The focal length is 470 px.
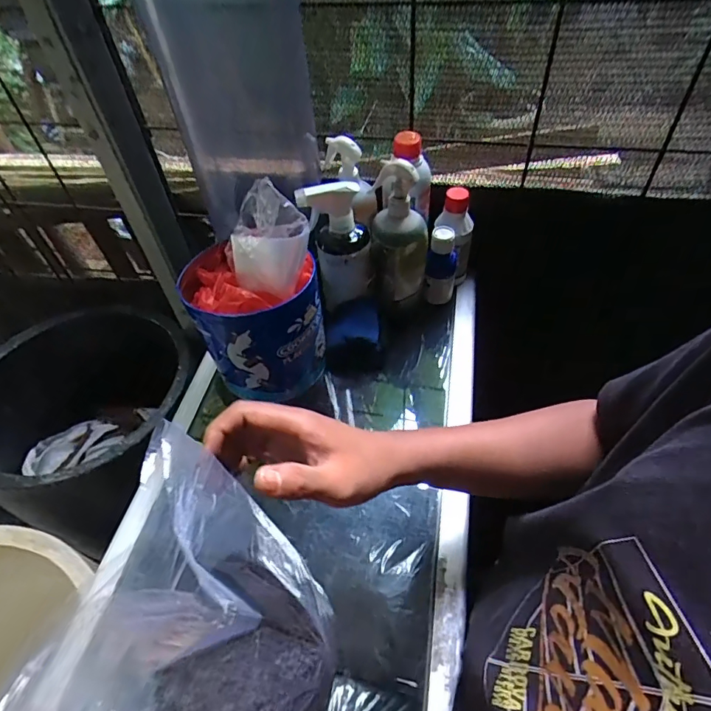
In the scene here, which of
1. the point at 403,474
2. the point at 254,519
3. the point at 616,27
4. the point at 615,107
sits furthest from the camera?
the point at 615,107

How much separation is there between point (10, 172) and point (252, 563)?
3.018 ft

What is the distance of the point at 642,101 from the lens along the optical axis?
53.8cm

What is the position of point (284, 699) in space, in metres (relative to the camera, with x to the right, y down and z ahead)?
(-0.046, 0.220, 0.298)

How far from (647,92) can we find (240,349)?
1.797 ft

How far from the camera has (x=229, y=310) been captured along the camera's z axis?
0.492 meters

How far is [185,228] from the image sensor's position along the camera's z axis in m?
0.815

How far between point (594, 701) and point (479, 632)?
0.499ft

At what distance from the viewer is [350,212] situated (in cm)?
58.4

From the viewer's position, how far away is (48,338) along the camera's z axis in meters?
1.001

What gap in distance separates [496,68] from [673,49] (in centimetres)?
17.9

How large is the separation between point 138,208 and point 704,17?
2.428ft

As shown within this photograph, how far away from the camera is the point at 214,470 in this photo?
288 millimetres

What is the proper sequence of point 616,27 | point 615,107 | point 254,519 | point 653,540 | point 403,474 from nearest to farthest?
point 653,540 → point 254,519 → point 403,474 → point 616,27 → point 615,107

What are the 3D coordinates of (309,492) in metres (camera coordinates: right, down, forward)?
(-0.029, 0.087, 0.297)

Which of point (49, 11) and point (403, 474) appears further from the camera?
point (49, 11)

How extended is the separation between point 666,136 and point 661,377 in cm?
37.7

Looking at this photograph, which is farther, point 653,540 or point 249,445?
point 249,445

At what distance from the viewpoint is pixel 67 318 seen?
39.16 inches

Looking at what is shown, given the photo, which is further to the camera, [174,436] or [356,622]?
[356,622]

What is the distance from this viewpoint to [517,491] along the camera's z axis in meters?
0.405

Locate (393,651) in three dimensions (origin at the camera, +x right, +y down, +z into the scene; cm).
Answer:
(4.3, 33.6, 52.9)

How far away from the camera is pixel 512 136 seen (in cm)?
58.4
